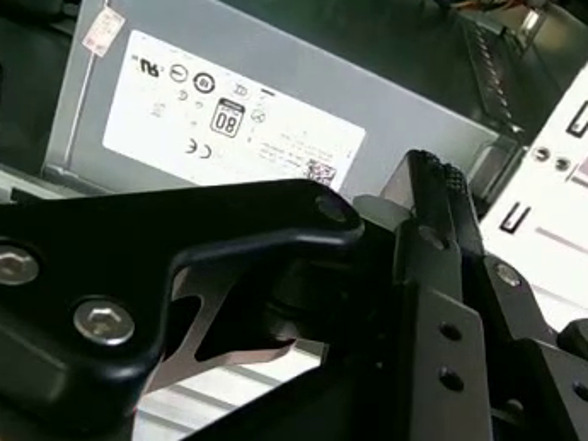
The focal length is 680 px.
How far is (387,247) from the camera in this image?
0.400 ft

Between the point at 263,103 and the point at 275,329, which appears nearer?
the point at 275,329

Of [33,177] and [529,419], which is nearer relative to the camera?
[529,419]

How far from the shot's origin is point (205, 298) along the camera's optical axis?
100mm

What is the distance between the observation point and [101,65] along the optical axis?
0.217 m

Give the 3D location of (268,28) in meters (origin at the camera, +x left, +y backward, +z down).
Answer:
(0.007, -0.203, -0.057)

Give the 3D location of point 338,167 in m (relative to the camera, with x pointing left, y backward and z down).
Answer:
(-0.015, -0.223, -0.017)

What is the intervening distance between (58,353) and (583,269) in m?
0.400

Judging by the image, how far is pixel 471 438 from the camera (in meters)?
0.073

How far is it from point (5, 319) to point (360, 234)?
61 millimetres

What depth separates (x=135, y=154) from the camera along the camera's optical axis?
23.1 centimetres

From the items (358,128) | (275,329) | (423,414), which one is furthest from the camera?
(358,128)

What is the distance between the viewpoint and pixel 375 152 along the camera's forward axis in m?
0.218

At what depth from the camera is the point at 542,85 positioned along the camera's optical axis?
24.4 cm

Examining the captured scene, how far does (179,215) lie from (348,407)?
0.037 meters

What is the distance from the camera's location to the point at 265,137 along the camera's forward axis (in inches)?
8.70

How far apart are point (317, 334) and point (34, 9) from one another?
1.031ft

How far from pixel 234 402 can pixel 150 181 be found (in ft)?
1.025

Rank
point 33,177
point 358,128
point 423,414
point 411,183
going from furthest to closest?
point 33,177 > point 358,128 > point 411,183 > point 423,414

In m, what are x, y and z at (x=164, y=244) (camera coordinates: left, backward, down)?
(0.017, -0.092, 0.003)

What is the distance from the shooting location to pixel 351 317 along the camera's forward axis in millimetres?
113

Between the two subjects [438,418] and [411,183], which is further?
[411,183]

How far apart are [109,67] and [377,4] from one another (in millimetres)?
123
